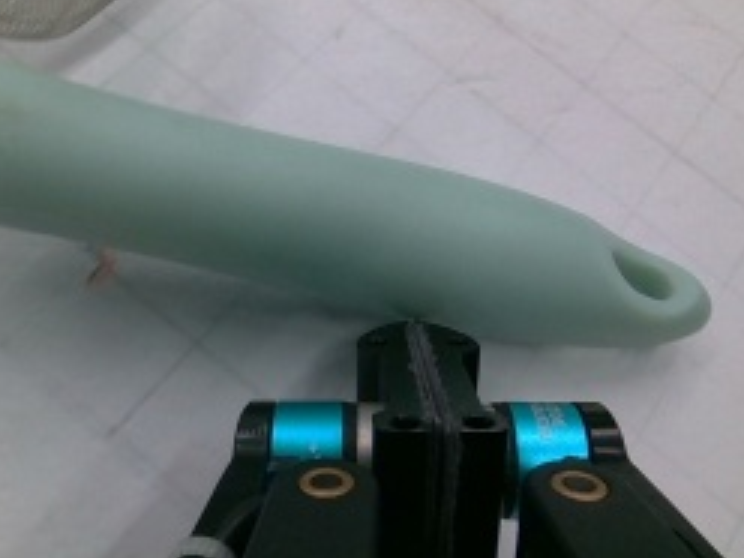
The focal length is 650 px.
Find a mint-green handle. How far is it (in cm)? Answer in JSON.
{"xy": [412, 241], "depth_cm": 9.4}
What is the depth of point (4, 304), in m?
0.109
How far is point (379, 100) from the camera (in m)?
0.133
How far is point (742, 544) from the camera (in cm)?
11.8
